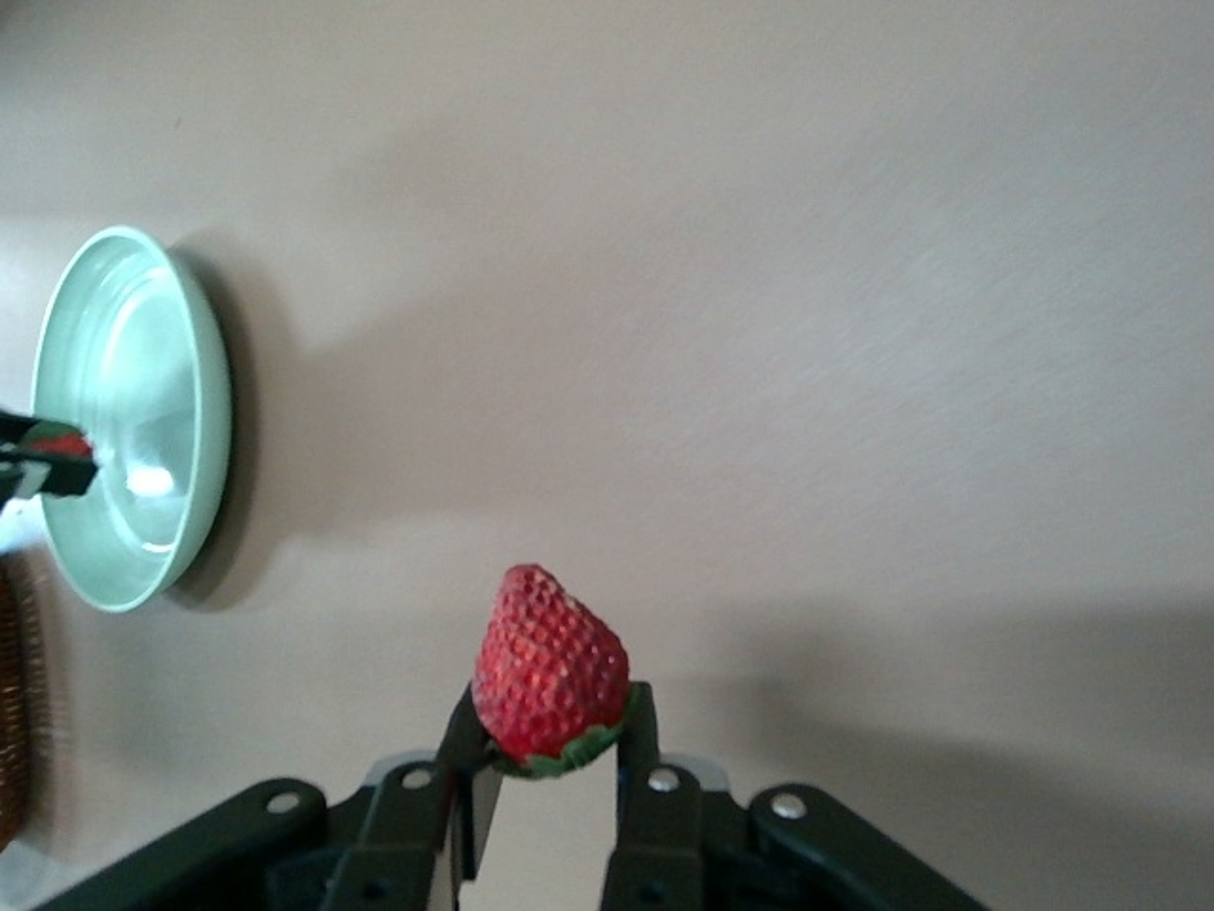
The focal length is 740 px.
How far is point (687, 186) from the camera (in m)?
0.226
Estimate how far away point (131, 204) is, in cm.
43.7
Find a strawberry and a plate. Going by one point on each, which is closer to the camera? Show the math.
Strawberry: at (551, 682), depth ≈ 12.8 cm
Plate: at (133, 361), depth ≈ 40.7 cm
Depths: 12.8 < 40.7
Closer to the camera: strawberry
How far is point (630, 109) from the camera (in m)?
0.238
